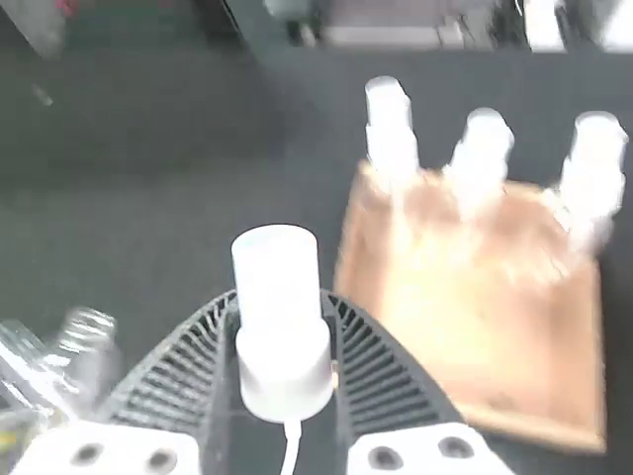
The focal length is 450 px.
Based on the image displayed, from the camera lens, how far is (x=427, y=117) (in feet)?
1.30

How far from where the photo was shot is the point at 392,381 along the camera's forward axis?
0.300ft

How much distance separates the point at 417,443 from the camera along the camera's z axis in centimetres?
7.6

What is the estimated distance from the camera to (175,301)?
360 mm

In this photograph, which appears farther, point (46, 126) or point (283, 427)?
point (46, 126)

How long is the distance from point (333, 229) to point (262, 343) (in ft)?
0.87

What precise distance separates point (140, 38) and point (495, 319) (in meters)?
0.45

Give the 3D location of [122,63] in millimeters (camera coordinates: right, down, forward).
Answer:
(-198, -176, 472)

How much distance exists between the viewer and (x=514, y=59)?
0.41 m

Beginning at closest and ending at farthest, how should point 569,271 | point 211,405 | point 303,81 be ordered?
point 211,405
point 569,271
point 303,81

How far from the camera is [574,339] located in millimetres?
280

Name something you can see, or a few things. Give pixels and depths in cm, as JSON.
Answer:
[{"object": "cardboard box", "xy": [475, 335], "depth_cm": 31.9}]

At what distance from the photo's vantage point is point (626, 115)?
375mm

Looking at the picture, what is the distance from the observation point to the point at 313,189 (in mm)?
384

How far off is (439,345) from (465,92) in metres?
0.23

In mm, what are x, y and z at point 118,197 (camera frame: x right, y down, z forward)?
(-175, -31, 409)

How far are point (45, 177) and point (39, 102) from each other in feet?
0.32

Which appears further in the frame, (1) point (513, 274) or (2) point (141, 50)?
(2) point (141, 50)
